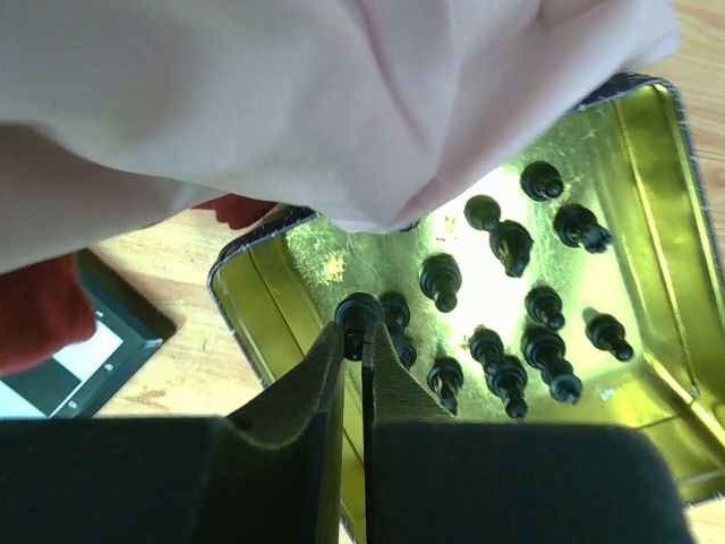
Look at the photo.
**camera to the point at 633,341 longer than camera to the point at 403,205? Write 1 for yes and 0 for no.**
1

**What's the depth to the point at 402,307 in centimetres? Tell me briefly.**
It's 22.6 cm away.

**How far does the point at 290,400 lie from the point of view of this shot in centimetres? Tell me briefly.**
It's roughly 8.6 cm from the lens.

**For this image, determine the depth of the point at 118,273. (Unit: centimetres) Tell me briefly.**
Estimated at 23.9 cm.

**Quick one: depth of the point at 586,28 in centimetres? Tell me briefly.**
I'd say 15.3 cm.

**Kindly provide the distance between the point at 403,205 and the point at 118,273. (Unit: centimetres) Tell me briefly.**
They're about 15.1 cm apart.

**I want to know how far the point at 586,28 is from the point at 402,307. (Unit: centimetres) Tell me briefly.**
Looks like 13.1 cm.

